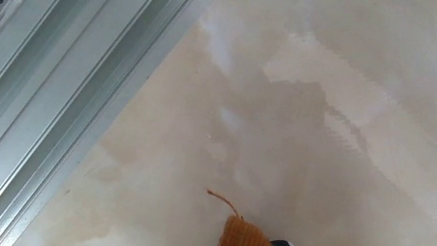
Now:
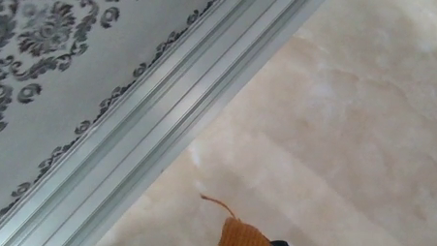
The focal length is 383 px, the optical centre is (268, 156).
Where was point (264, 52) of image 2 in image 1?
out of view
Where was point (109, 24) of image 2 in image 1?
out of view
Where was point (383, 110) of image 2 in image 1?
out of view
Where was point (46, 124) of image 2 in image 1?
out of view
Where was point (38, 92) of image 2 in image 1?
out of view
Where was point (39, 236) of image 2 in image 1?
out of view
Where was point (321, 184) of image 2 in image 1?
out of view
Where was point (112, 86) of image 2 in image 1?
out of view
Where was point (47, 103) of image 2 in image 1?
out of view
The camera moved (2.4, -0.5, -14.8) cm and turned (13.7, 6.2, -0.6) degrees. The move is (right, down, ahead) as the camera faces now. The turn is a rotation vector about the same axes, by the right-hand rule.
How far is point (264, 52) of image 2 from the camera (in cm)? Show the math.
Same point in image 1: out of view, so can't triangulate
Depth by eye: about 26.7 cm
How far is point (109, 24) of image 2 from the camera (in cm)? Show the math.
Same point in image 1: out of view, so can't triangulate
Depth by eye: about 21.3 cm
